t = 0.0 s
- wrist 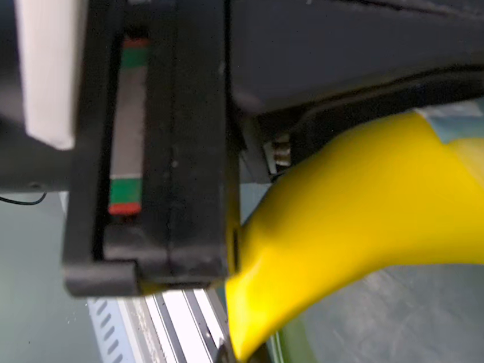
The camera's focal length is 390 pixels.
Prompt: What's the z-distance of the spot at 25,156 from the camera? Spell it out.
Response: Eight centimetres.

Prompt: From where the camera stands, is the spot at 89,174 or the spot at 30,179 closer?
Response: The spot at 89,174.

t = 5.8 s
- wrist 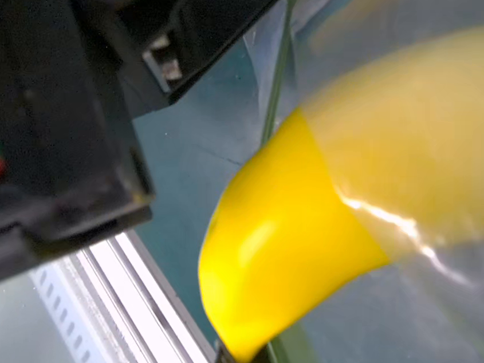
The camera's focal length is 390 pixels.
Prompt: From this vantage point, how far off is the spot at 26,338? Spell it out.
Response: Thirty-four centimetres.

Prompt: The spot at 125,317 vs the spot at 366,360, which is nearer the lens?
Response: The spot at 366,360.

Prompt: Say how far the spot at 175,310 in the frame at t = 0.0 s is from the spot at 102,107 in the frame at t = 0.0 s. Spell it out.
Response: Twenty-five centimetres.

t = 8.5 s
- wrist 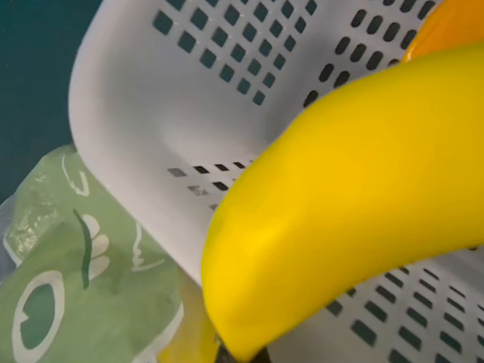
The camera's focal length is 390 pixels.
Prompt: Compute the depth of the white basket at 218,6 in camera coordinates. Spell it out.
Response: Sixteen centimetres.

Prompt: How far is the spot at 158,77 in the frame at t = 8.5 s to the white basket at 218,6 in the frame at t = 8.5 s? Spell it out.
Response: Four centimetres.

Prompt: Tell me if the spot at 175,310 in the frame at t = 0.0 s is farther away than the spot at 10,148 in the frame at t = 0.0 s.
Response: Yep.

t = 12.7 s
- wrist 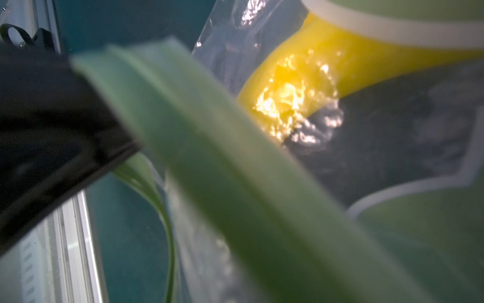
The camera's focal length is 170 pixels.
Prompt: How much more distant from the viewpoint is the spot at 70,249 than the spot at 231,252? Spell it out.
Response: Seven centimetres.

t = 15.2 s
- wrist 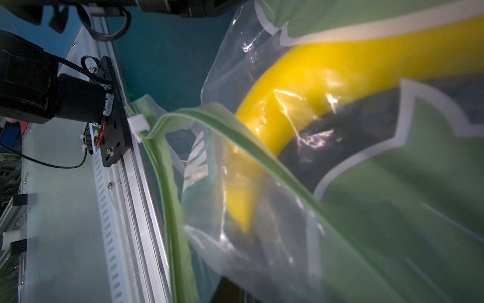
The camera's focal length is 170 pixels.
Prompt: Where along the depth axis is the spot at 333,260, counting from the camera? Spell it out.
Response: Eight centimetres.

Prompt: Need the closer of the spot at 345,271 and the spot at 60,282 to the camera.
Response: The spot at 345,271.

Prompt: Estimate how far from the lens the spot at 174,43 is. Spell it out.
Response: Twenty-four centimetres.

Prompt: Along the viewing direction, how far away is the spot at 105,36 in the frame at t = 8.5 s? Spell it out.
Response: Thirteen centimetres.

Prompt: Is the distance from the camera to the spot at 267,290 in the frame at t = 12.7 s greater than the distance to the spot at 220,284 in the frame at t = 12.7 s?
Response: Nope.

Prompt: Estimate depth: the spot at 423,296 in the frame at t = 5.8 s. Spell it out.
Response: Fourteen centimetres.

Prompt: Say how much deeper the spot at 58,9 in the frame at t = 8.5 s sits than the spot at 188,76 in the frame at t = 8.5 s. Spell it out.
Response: Fifteen centimetres.

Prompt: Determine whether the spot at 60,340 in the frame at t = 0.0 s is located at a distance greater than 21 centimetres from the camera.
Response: Yep.

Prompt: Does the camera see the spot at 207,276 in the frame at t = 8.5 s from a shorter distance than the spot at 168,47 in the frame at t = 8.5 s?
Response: Yep.

